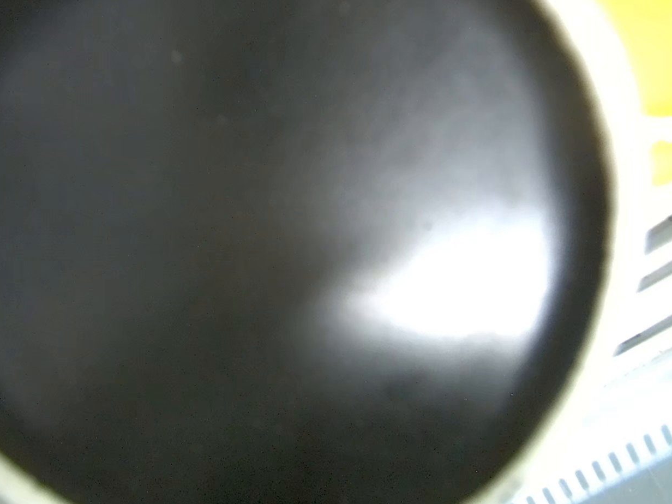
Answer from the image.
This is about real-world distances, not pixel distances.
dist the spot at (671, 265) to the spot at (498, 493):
21.8 cm
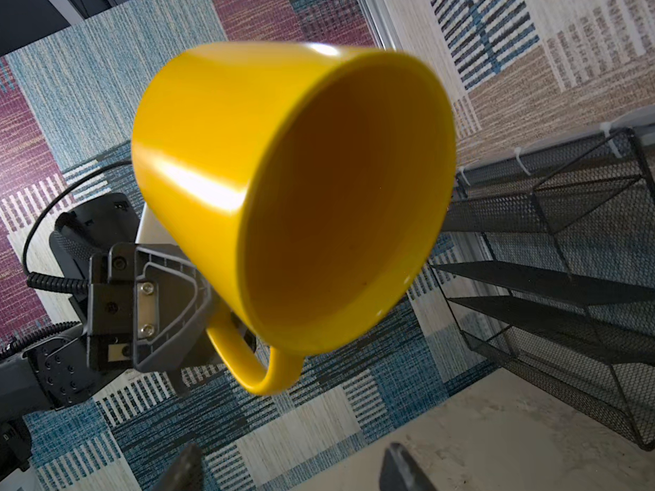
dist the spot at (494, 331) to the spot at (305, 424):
44.2 cm
